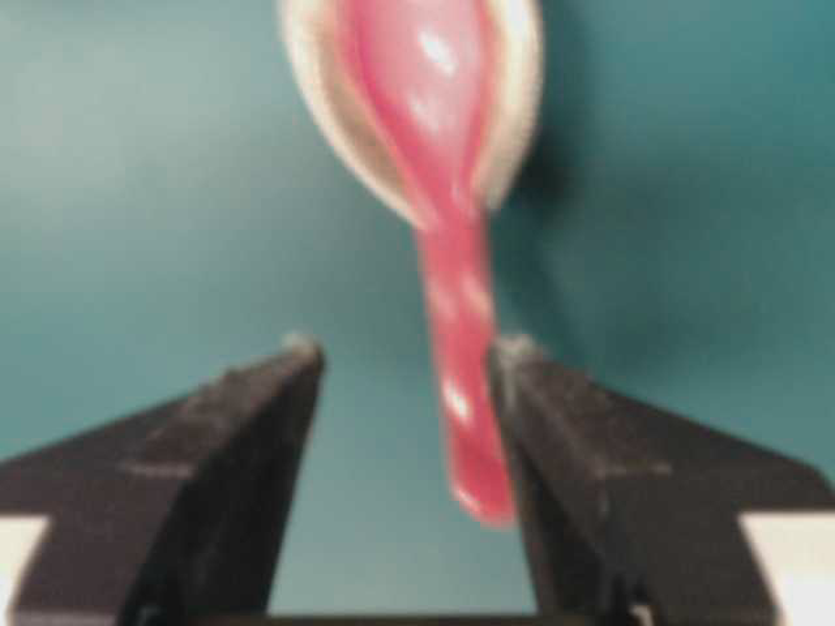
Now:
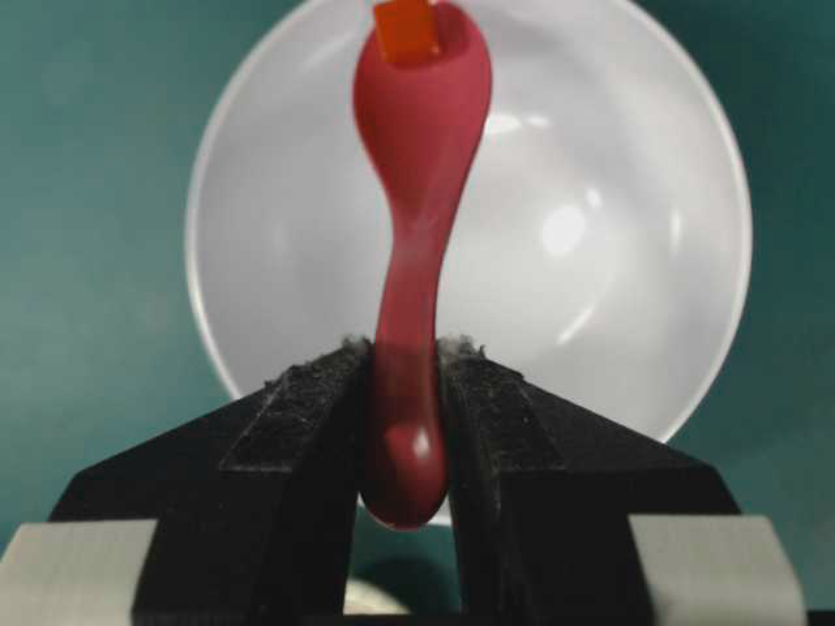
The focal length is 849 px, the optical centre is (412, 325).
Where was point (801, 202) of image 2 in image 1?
out of view
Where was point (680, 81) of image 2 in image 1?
out of view
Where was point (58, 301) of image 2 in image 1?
out of view
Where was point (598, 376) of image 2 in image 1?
out of view
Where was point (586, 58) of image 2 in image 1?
out of view
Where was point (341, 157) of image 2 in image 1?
out of view
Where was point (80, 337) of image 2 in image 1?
out of view
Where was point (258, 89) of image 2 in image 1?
out of view
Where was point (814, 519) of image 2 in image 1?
out of view
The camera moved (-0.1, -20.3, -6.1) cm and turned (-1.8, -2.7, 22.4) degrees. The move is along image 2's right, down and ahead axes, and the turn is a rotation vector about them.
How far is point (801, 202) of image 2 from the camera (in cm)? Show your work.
In image 1: out of view, so can't triangulate
Depth by eye ≈ 26.3 cm
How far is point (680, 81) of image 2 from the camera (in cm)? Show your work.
In image 1: out of view, so can't triangulate
Depth by eye ≈ 21.2 cm
